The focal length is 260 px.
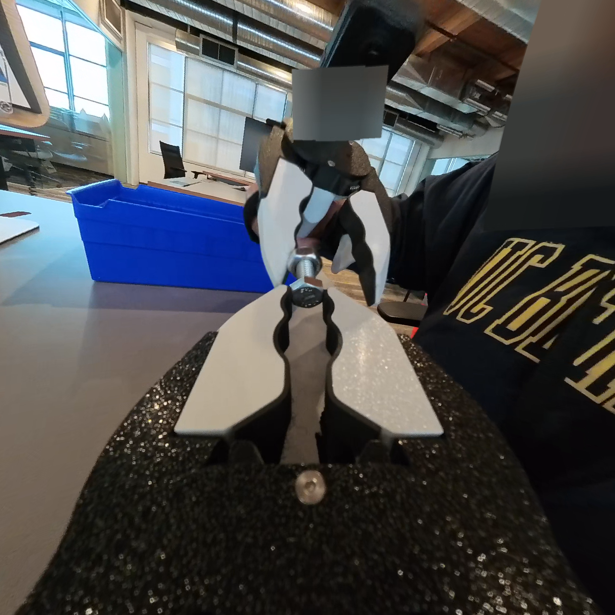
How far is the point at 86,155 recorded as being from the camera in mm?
4628

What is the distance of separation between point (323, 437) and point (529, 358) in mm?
158

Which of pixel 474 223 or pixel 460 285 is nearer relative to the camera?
pixel 460 285

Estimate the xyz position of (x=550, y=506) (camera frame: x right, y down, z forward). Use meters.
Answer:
(0.142, 0.116, 0.151)

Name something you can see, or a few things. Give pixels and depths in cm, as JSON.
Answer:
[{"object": "silver nut", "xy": [303, 261], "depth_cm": 13.4}, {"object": "silver bolt", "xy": [305, 297], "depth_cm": 12.3}, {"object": "blue plastic bin", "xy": [166, 239], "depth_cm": 32.1}, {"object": "dark sweatshirt", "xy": [515, 315], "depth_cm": 19.9}, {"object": "grey table", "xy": [83, 349], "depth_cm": 21.8}]

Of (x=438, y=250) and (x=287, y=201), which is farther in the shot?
(x=438, y=250)

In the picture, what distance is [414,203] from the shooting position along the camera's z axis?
38.3cm

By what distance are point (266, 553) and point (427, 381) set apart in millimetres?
57

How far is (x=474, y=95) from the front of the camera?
4.077 meters

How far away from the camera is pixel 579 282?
0.177 meters

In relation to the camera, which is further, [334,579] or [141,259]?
[141,259]

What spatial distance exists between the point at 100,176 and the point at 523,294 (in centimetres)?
672.9

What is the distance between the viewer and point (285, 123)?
0.202m

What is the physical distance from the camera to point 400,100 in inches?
175.33

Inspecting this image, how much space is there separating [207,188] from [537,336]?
235.7 centimetres

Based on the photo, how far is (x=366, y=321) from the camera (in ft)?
0.333

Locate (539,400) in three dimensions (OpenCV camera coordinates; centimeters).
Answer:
(15.3, 6.2, 17.0)

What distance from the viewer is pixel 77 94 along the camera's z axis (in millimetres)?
4448
